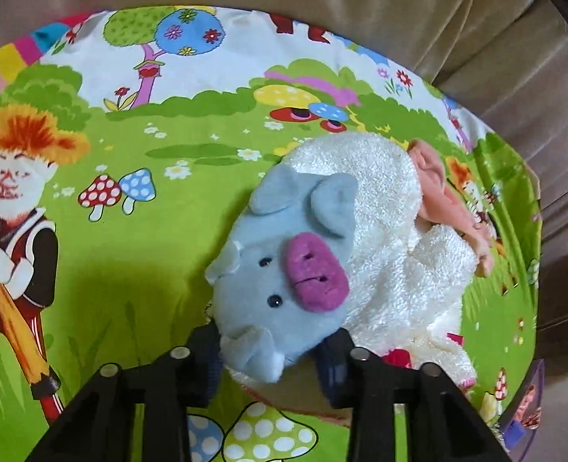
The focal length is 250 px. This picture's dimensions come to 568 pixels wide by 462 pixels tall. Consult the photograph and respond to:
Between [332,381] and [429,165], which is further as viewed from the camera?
[429,165]

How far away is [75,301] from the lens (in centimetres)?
11.0

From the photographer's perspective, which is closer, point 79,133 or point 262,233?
point 262,233

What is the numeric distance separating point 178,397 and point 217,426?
0.08 metres

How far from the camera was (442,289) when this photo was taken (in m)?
0.11

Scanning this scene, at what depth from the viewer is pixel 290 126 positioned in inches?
9.59

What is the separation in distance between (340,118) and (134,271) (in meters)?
0.28

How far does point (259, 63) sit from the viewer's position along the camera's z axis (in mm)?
294

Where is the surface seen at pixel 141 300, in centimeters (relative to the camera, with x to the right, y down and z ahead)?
(-8.6, 4.2, 12.7)

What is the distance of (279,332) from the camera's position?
0.08 meters

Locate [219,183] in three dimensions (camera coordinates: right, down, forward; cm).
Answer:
(-4.9, -3.7, 18.2)

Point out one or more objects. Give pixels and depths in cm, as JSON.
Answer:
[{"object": "pink cloth", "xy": [449, 208], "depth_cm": 17.5}, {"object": "cartoon-print green cloth", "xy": [120, 285], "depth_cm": 12.6}]

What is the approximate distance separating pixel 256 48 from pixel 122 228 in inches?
12.35

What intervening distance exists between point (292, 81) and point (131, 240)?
28.9 cm

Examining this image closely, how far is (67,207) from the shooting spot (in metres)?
0.13

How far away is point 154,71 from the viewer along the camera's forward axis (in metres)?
0.23

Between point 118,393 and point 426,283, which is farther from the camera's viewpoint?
point 426,283

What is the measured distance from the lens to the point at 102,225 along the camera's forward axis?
13.8 cm
